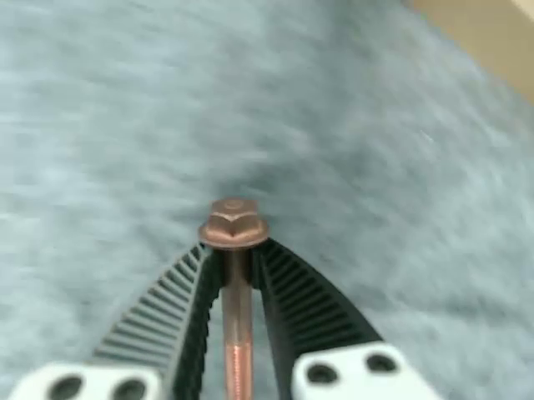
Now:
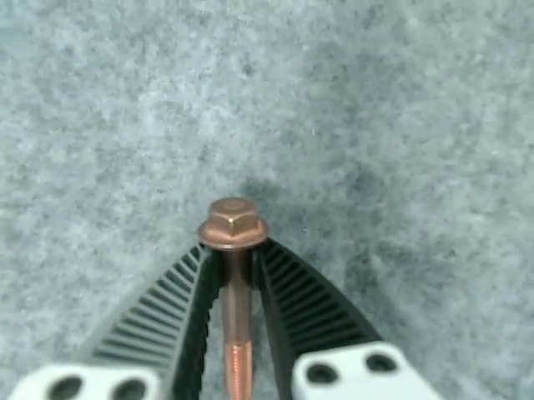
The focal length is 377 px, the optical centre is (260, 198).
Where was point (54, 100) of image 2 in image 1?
out of view
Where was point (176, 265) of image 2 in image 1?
on the gripper
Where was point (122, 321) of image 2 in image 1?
on the gripper
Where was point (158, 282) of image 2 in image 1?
on the gripper
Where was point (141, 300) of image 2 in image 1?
on the gripper
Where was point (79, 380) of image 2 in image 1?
on the gripper
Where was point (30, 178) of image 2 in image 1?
out of view
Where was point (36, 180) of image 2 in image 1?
out of view
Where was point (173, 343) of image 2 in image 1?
on the gripper
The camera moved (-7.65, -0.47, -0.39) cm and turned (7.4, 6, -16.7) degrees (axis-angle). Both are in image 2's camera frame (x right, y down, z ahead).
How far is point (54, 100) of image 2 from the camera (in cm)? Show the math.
Same point in image 1: out of view, so can't triangulate
Depth by eye ≈ 13.4 cm
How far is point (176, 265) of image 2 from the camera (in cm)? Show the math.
Same point in image 1: it moves with the camera, so can't triangulate
Depth by eye ≈ 10.7 cm
